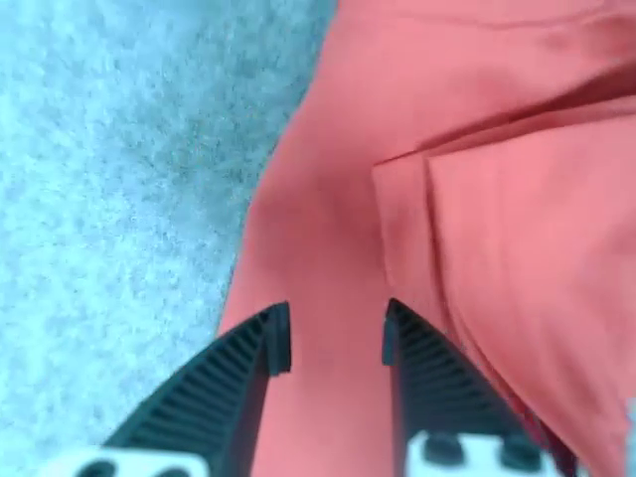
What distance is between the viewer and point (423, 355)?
0.341 feet

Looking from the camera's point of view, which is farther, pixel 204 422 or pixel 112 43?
pixel 112 43

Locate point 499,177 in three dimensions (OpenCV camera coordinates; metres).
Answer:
(0.050, -0.017, 0.122)

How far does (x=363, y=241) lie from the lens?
141 mm

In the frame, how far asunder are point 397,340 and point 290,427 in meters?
0.058

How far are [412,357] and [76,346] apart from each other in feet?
0.490

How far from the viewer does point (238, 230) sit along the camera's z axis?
0.541 ft

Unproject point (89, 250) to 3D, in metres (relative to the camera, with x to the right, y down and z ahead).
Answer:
(-0.090, 0.005, 0.179)

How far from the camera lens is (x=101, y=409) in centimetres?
19.1

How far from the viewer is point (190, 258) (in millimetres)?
171

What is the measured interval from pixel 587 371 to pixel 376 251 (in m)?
0.069

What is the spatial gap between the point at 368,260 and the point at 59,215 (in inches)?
4.93

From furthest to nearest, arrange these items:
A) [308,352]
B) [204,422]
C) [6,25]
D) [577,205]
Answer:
[6,25], [308,352], [577,205], [204,422]

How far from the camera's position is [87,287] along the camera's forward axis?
0.182m

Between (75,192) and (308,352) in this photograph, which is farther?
(75,192)

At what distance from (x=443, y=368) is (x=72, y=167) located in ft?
0.505

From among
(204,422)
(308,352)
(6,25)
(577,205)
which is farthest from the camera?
(6,25)

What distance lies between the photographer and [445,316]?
136 millimetres

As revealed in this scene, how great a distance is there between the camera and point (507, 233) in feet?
0.411

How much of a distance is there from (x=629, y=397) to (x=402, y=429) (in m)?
0.089

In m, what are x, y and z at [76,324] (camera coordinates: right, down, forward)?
(-0.099, 0.035, 0.186)

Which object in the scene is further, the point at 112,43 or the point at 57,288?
the point at 57,288

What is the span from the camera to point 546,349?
0.130 metres
